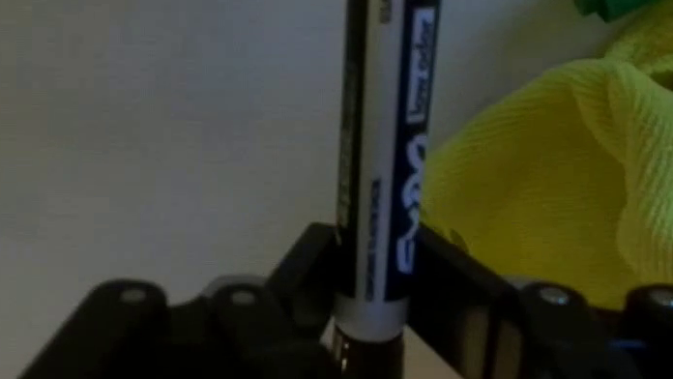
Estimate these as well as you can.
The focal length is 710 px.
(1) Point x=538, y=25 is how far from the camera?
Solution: 23.0 centimeters
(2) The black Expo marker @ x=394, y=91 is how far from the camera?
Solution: 12.8 centimeters
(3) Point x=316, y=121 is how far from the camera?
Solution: 24.4 centimeters
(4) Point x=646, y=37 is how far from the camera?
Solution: 22.8 centimeters
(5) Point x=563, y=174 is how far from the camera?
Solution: 21.7 centimeters
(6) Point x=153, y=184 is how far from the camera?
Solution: 25.5 centimeters
